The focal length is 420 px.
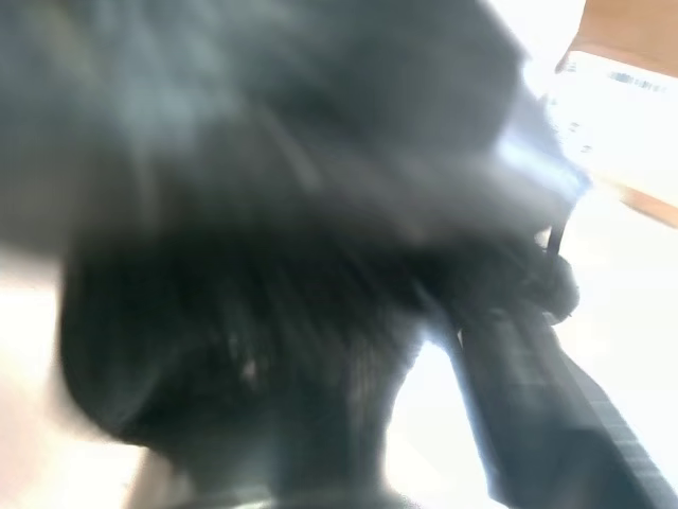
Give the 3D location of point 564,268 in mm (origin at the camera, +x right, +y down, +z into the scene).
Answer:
(45, 3, 82)

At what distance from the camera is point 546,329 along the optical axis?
68mm

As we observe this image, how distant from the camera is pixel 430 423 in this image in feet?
0.46

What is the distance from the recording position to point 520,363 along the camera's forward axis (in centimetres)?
6.5

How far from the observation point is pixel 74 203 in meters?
0.07

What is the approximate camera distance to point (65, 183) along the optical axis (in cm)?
6.6

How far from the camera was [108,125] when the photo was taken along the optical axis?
6.9cm

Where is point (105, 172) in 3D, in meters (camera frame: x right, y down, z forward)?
(-0.038, -0.013, 0.068)

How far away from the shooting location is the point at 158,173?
0.07m

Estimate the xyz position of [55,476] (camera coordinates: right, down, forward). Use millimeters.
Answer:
(-83, 66, 121)

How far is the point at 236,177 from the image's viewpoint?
73 millimetres

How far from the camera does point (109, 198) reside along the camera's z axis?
0.07 m
